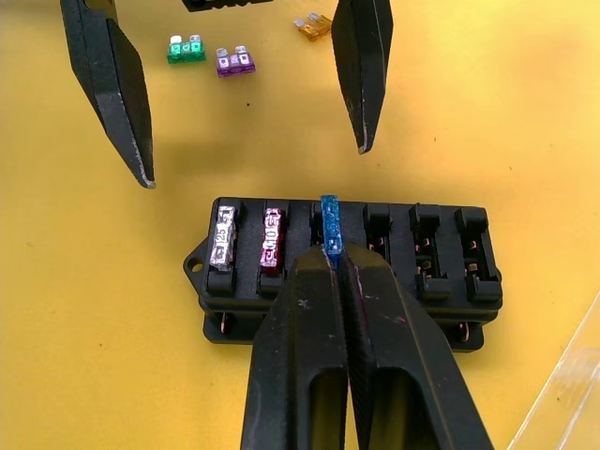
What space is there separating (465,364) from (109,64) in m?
0.15

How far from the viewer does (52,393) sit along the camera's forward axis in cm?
11.8

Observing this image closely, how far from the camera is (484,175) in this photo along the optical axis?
0.531 feet

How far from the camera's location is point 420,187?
0.518 ft

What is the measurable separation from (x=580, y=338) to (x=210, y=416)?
0.13m

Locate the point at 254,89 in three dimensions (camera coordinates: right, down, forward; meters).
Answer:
(-0.023, -0.066, 0.183)

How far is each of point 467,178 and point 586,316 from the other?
68 mm

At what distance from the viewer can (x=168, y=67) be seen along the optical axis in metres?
0.19

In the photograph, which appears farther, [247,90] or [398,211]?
[247,90]

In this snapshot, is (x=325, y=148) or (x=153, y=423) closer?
(x=153, y=423)

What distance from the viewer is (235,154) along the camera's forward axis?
16.4cm

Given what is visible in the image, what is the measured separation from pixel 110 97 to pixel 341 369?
0.339ft

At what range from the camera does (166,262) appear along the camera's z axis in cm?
13.9

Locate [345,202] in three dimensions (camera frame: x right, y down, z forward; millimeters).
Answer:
(16, -7, 131)

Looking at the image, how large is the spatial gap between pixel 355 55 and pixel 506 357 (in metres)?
0.12

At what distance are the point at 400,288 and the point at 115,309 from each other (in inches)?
4.13

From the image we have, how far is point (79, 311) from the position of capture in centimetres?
13.0

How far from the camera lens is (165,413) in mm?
116

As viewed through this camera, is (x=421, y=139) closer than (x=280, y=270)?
No

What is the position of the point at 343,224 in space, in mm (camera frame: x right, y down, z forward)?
(15, 1, 127)

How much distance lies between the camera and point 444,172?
16.2cm
